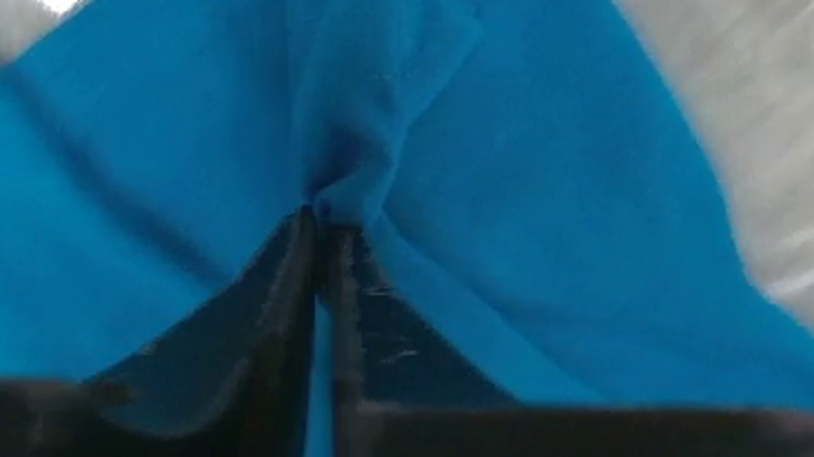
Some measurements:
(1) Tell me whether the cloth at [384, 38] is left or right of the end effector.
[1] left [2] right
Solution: 2
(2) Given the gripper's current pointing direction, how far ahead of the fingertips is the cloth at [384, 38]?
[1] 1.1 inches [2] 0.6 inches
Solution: 1
